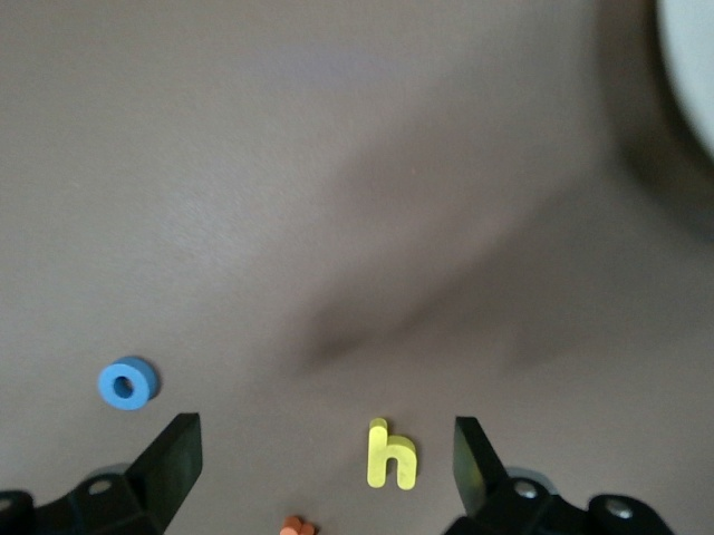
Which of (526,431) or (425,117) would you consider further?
(526,431)

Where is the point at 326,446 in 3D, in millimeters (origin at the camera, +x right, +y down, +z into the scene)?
(-17, 88, 214)

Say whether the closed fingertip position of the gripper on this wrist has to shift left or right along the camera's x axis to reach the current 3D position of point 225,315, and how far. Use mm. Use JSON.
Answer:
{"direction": "left", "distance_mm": 52}

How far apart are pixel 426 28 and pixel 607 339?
0.154 meters

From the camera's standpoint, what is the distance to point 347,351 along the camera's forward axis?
20.2 cm

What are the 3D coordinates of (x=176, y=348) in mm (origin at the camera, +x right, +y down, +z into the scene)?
(-89, 38, 208)

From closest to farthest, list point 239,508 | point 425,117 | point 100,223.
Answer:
point 425,117
point 100,223
point 239,508

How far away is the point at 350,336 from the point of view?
0.200 m

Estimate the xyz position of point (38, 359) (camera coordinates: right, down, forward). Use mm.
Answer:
(-162, 45, 215)

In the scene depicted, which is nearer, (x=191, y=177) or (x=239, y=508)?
(x=191, y=177)

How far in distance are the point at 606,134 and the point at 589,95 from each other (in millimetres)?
17

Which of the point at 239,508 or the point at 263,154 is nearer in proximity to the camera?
the point at 263,154

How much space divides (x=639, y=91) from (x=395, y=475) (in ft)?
0.661

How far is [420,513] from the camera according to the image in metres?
0.218

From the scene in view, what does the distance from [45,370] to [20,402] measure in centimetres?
2.5

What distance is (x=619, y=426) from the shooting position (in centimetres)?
20.0

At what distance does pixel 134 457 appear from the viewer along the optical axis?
0.224m

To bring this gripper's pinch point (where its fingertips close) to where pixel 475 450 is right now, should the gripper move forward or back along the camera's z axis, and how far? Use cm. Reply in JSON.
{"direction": "back", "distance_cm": 4.1}

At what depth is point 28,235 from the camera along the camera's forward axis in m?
0.201

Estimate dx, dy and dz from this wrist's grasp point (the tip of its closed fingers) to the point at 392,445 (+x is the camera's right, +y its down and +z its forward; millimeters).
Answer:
(26, 24, 41)

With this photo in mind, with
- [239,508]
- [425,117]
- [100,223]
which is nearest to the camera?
[425,117]

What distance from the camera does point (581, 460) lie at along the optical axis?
0.674 feet

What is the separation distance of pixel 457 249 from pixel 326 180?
0.211 feet

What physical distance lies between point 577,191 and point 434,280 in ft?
0.229

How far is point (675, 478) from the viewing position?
0.204 meters

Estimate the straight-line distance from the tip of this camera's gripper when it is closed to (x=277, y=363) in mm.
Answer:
53

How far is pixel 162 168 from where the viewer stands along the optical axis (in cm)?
19.0
